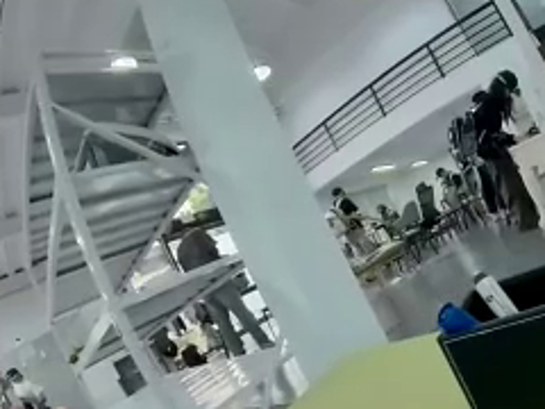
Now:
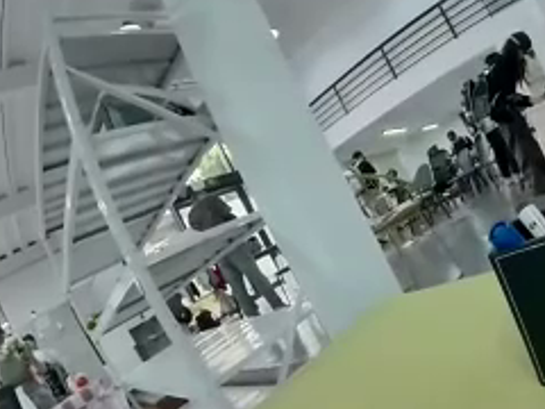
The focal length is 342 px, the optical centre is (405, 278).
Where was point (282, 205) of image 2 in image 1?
[262, 249]
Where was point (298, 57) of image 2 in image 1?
[289, 95]
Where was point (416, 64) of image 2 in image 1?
[405, 103]
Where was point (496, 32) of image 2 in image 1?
[482, 71]
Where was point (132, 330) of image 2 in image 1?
[117, 363]
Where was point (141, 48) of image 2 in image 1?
[128, 87]
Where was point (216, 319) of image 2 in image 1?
[203, 354]
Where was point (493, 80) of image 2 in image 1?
[480, 118]
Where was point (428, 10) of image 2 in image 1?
[416, 50]
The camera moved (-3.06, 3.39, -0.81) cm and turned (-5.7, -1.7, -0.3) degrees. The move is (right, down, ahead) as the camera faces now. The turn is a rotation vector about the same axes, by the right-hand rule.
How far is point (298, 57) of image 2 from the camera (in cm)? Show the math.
Same point in image 1: (289, 95)
Lens distortion: too large to triangulate
Depth by eye ≈ 619.6 cm
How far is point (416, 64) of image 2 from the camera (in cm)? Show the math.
Same point in image 1: (405, 103)
Lens distortion: too large to triangulate
Depth by eye ≈ 579.5 cm
